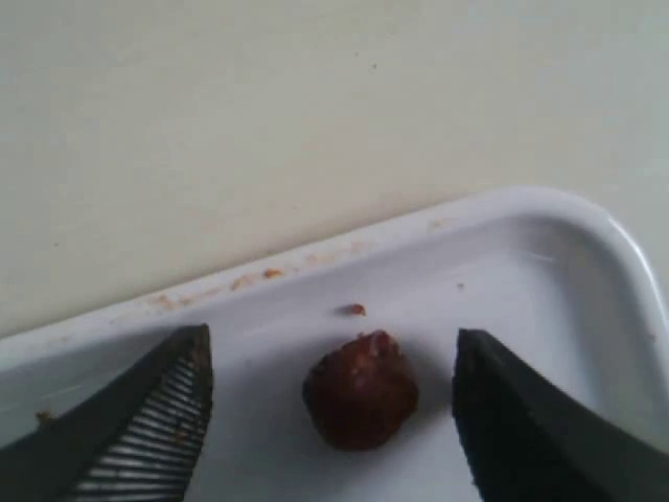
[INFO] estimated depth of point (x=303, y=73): 13.1 cm
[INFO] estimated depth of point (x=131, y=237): 12.9 cm
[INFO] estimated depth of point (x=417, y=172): 13.1 cm
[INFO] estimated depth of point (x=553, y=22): 13.3 cm
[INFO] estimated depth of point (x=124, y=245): 12.9 cm
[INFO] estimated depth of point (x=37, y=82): 13.0 cm
